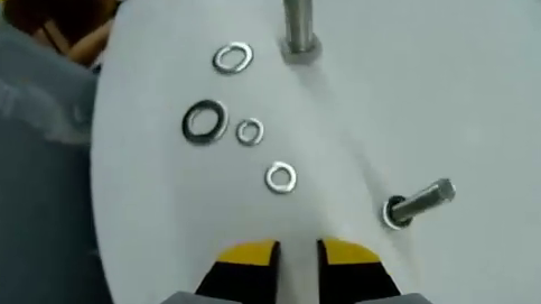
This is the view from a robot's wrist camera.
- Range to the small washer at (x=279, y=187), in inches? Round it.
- approximately 5 in
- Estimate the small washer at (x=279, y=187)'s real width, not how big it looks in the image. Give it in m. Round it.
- approximately 0.02 m
